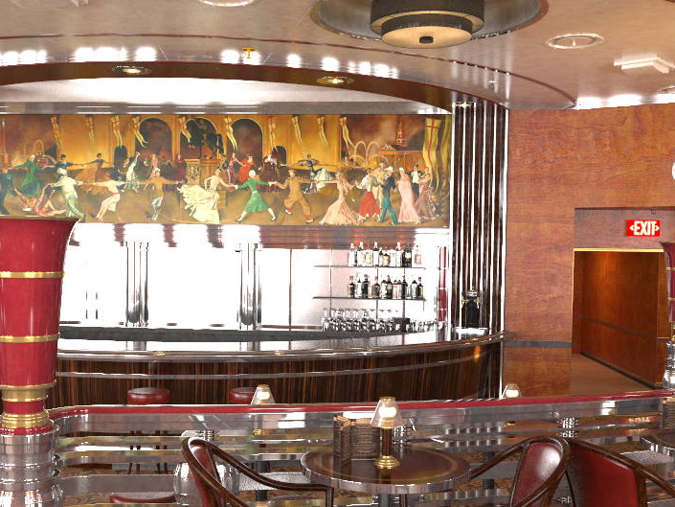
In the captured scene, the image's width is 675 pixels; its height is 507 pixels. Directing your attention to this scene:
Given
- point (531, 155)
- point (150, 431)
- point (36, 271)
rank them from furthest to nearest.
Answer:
point (531, 155) → point (150, 431) → point (36, 271)

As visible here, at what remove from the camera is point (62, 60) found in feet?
24.6

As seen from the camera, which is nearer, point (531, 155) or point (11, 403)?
point (11, 403)

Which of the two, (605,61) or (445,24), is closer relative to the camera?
(445,24)

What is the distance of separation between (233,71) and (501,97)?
3134mm

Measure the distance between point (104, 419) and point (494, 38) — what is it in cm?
472

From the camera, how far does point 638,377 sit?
12990mm

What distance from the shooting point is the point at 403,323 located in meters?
9.97

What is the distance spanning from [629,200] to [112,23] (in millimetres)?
5915

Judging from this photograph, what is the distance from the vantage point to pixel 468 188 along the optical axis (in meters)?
9.97

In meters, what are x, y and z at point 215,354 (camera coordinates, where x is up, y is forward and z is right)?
(-0.86, 7.21, -1.04)

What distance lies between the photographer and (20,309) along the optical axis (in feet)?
9.59

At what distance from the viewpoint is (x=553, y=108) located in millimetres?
9795

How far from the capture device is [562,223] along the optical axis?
980 cm

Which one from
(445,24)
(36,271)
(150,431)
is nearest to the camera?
(36,271)

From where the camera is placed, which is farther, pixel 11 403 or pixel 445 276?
pixel 445 276

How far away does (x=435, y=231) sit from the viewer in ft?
33.1

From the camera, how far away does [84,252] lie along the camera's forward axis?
1053 cm

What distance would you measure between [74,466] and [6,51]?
3.70 m

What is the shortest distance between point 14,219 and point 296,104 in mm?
7483

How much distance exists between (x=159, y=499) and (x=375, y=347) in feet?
13.5

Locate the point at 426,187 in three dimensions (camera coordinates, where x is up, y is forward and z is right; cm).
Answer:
(78, 1015, 105)

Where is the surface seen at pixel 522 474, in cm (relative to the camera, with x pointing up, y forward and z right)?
(-88, 338, 73)
